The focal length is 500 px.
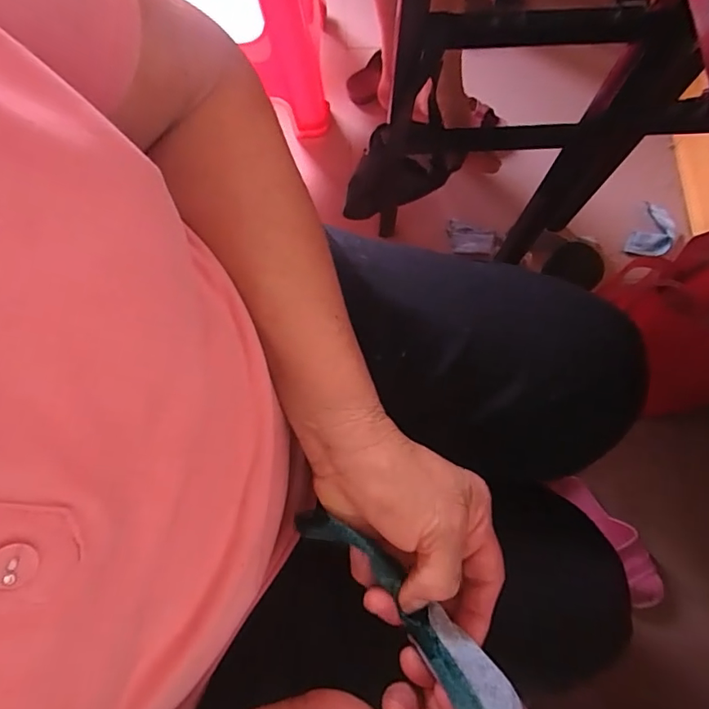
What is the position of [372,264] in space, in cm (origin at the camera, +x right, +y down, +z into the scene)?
(1.3, -6.5, 36.2)

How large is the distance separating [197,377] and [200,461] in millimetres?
37

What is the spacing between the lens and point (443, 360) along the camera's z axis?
14.16 inches

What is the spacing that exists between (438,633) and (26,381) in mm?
235

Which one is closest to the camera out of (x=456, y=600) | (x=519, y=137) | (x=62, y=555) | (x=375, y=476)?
(x=62, y=555)

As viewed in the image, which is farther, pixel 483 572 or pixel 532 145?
pixel 532 145

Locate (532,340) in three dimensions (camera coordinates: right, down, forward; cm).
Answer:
(13.2, -1.1, 37.0)

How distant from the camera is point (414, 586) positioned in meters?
0.264

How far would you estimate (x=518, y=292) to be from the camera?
374 mm

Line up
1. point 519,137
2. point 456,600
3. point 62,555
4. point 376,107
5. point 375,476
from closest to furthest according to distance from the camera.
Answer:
point 62,555 < point 375,476 < point 456,600 < point 519,137 < point 376,107

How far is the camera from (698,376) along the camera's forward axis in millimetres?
782

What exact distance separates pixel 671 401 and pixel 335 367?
781mm

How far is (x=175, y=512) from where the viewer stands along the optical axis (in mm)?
201

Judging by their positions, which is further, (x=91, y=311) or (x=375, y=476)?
(x=375, y=476)

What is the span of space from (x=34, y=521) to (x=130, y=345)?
60mm

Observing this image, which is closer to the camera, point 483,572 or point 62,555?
point 62,555

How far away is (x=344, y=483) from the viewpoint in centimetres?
26.6

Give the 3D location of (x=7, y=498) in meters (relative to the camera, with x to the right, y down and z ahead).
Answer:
(-0.099, 0.041, 0.144)

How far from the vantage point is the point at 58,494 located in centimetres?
15.3

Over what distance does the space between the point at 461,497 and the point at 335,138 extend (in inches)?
39.95

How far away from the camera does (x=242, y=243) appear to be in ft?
0.869

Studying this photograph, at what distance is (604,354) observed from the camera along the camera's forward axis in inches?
14.45

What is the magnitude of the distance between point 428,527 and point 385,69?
1.069 meters
